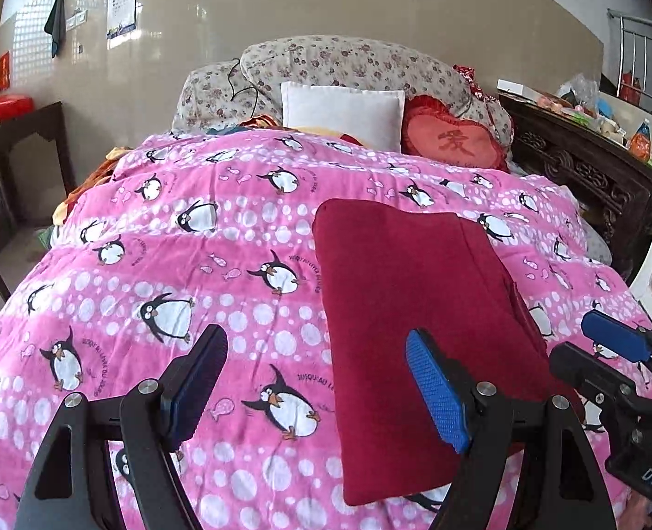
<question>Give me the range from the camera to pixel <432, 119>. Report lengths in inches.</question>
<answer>33.7</answer>
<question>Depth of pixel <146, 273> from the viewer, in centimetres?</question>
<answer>24.0</answer>
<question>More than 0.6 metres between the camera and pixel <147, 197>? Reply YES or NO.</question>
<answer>NO</answer>
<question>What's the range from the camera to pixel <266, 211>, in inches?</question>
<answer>12.9</answer>
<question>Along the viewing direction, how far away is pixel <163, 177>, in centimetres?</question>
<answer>33.9</answer>
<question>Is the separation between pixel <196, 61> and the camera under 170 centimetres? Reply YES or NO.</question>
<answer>YES</answer>
